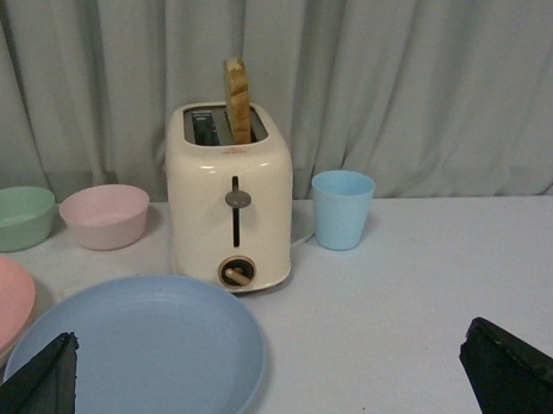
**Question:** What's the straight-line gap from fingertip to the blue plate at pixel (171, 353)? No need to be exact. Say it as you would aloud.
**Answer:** thirty-seven centimetres

